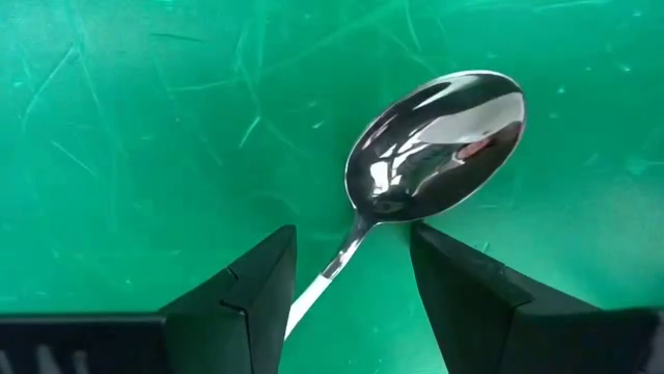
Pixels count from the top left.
The camera is separated from the spoon at 436,145 by 9 centimeters.
The camera is separated from the spot at pixel 554,155 by 9 centimeters.
The camera is separated from the spot at pixel 606,139 by 9 centimeters.
The camera is separated from the spot at pixel 584,270 by 10 centimeters.
The camera is separated from the spot at pixel 540,232 by 10 centimeters.
